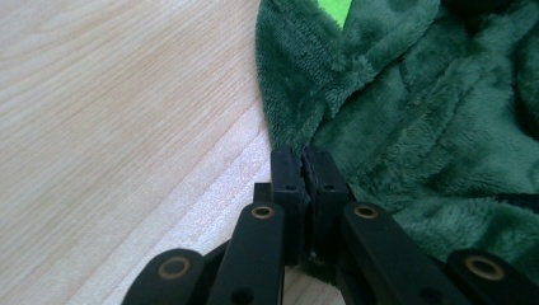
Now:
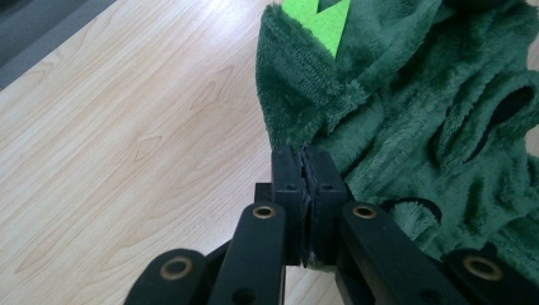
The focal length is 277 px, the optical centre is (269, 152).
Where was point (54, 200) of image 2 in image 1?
out of view
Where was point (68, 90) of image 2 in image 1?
out of view
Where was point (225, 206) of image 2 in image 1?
[88, 95]
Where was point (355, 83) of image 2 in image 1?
moved
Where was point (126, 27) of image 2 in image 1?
out of view
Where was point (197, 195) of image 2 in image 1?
[37, 73]
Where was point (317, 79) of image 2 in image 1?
moved
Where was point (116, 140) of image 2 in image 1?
out of view
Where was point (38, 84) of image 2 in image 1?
out of view
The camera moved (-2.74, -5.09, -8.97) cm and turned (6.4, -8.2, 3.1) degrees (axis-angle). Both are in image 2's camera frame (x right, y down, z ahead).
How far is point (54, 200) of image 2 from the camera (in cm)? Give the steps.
Same point in image 1: out of view, so can't triangulate
Depth by eye ≈ 24.2 cm
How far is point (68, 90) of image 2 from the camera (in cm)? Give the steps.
Same point in image 1: out of view, so can't triangulate
Depth by eye ≈ 28.7 cm
